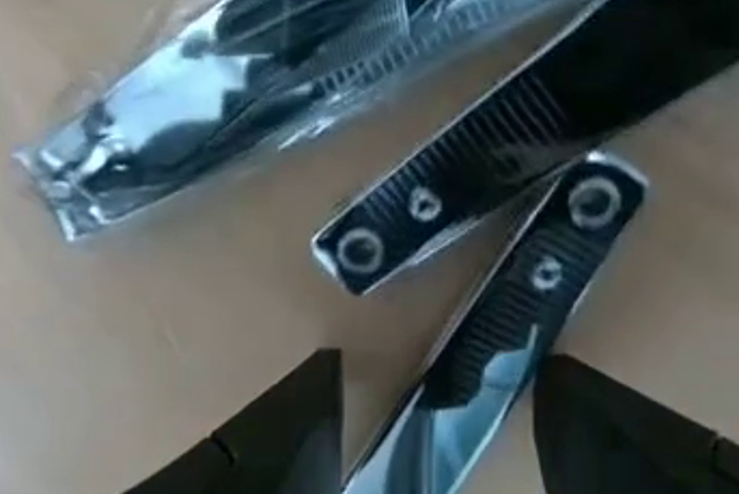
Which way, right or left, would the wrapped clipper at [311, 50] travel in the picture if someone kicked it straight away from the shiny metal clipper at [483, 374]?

left

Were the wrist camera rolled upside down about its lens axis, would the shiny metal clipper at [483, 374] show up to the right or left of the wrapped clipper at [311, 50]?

left

